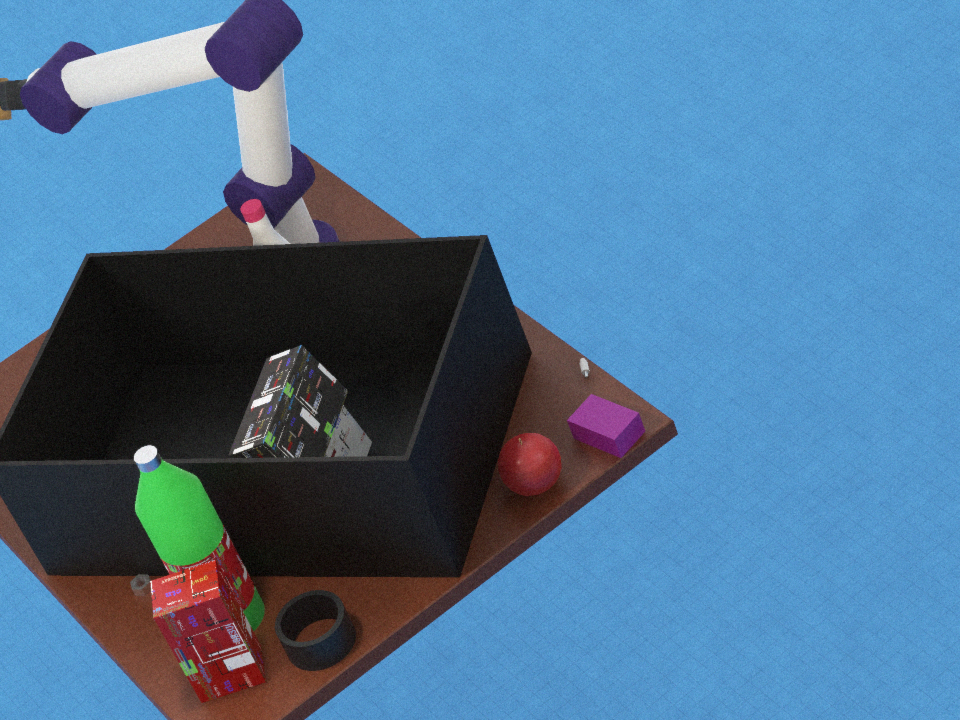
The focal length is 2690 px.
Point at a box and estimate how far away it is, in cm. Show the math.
Position in the image: (207, 631)
Edges: (172, 650), (243, 612)
Apparent size = √((243 - 172)² + (650 - 612)²) = 81 px
Actual size ≈ 10.1 cm
Depth = focal length · actual size / apparent size = 2690 · 10.1 / 81 = 335.4 cm
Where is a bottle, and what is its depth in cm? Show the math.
Position in the image: (189, 527)
Edges: (161, 558), (223, 526)
Apparent size = √((223 - 161)² + (558 - 526)²) = 70 px
Actual size ≈ 8.5 cm
Depth = focal length · actual size / apparent size = 2690 · 8.5 / 70 = 326.6 cm
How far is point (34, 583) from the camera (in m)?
4.824
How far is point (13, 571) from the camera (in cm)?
486.3
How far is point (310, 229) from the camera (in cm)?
389.4
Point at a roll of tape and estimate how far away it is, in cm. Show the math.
Position in the image: (308, 614)
Edges: (283, 646), (347, 614)
Apparent size = √((347 - 283)² + (646 - 614)²) = 72 px
Actual size ≈ 8.8 cm
Depth = focal length · actual size / apparent size = 2690 · 8.8 / 72 = 328.8 cm
